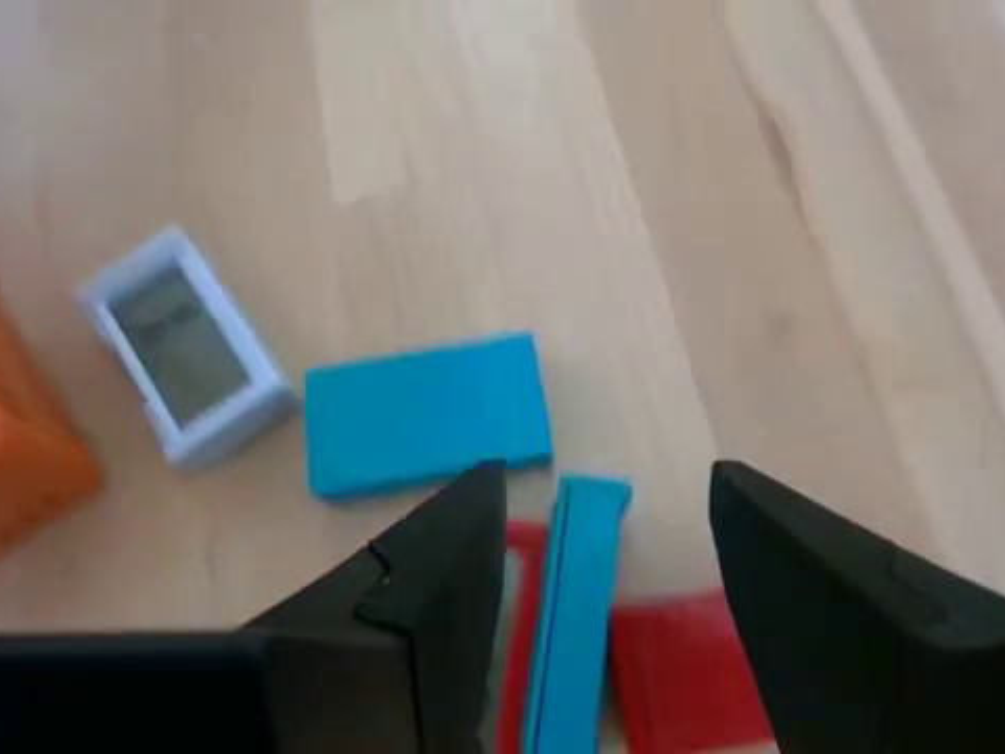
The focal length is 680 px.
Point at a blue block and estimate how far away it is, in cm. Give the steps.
Location: (423, 411)
Edge pixels: (308, 437), (543, 396)
Size in the image = sqrt((543 - 308)**2 + (437 - 396)**2) = 239 px
True size ~ 6.1 cm
Distance = focal length * true size / size in the image = 680 * 6.1 / 239 = 17.4 cm
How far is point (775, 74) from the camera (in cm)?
22.6
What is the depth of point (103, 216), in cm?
21.3
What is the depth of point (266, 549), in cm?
17.7
